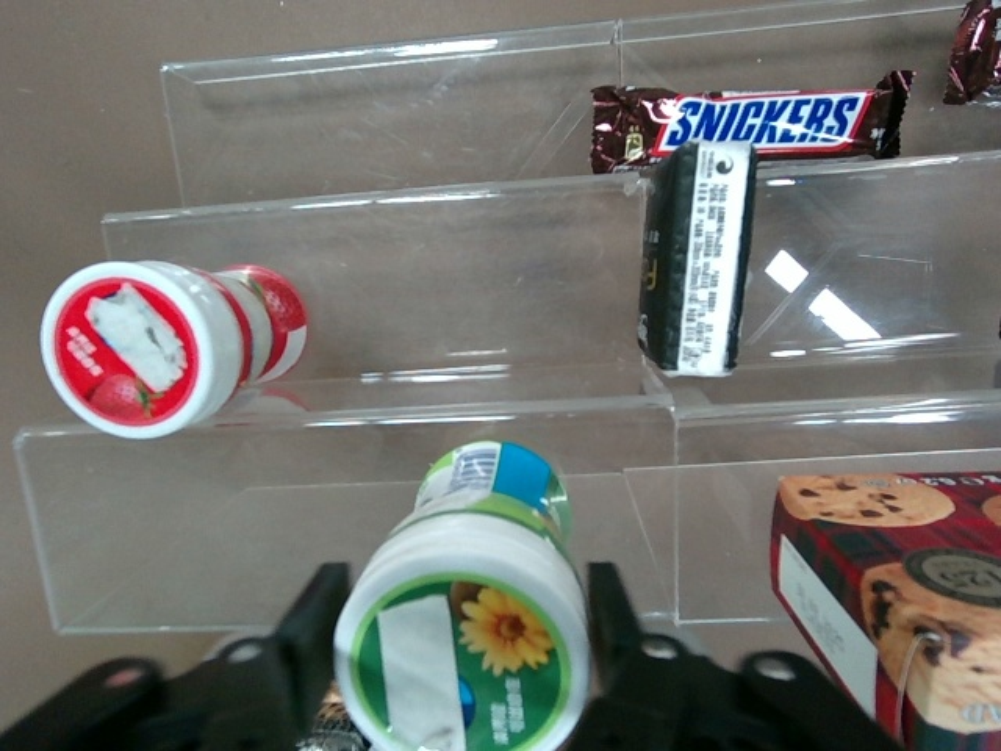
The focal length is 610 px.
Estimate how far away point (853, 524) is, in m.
0.16
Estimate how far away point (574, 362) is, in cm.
27.5
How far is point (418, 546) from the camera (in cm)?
12.7
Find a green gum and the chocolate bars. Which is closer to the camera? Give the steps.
Green gum: pixel (468, 632), depth ≈ 12.1 cm
Chocolate bars: pixel (751, 121), depth ≈ 27.2 cm
Compare the depths: 12.1 < 27.2
Closer to the camera: green gum
